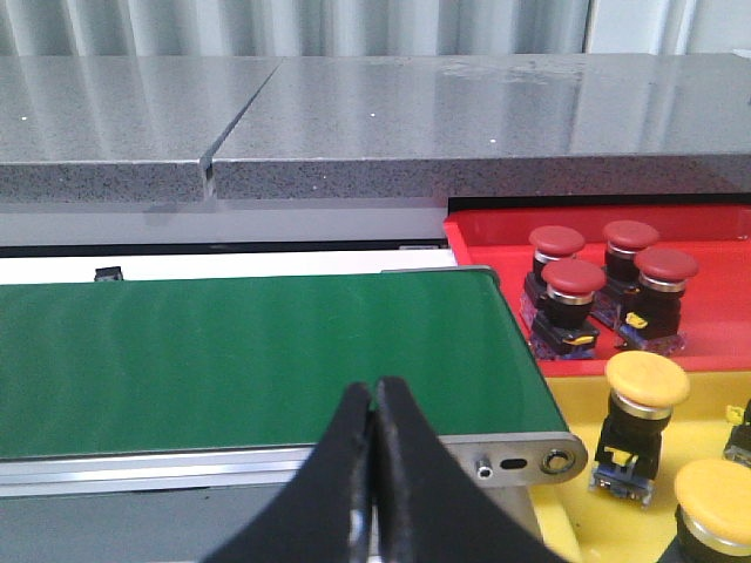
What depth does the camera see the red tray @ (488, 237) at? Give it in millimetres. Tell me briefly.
Looks like 559 mm.
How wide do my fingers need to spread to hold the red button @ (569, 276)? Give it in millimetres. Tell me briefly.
37 mm
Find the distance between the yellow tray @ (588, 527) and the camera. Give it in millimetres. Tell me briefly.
Looks like 290 mm.
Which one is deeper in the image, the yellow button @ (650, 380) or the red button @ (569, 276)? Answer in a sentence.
I'd go with the red button.
